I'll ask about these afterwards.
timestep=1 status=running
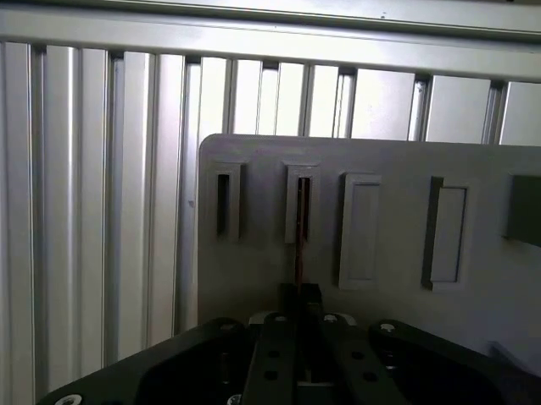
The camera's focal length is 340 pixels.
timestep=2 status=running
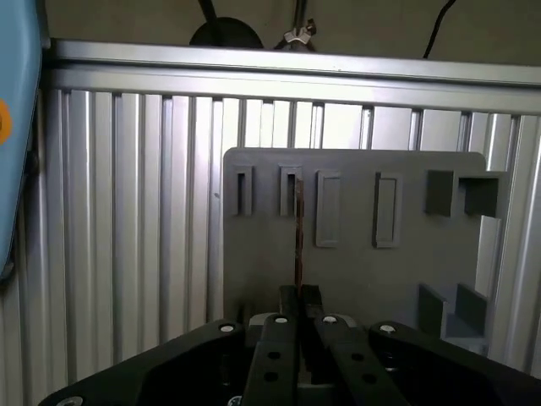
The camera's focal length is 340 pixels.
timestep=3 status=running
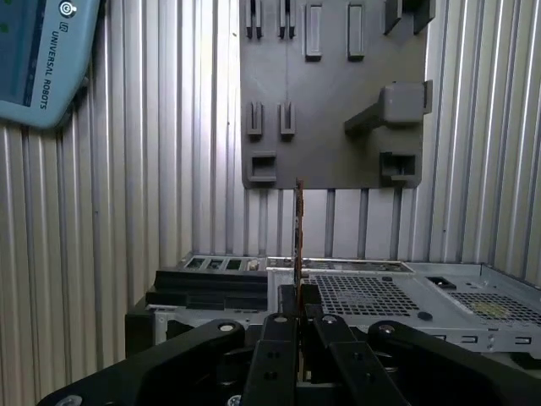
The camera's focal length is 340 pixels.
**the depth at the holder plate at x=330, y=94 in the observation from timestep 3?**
Around 37.2 cm.

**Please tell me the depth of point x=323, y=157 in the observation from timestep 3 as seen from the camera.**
38.0 cm or so.

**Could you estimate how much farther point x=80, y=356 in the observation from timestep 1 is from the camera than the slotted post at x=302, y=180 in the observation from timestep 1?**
Around 3.0 cm deeper.

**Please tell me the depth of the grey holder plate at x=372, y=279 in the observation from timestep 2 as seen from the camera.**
Depth: 27.0 cm.

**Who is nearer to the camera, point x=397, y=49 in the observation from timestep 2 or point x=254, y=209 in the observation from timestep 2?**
Point x=254, y=209 in the observation from timestep 2, by the look of it.

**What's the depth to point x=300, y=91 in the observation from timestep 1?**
Estimated at 17.2 cm.

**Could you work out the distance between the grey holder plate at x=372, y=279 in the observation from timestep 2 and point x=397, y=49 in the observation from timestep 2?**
Approximately 102.4 cm.

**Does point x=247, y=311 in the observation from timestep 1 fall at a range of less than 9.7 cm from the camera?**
Nope.

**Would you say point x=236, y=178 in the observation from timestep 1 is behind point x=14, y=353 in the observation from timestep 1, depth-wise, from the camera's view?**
Nope.

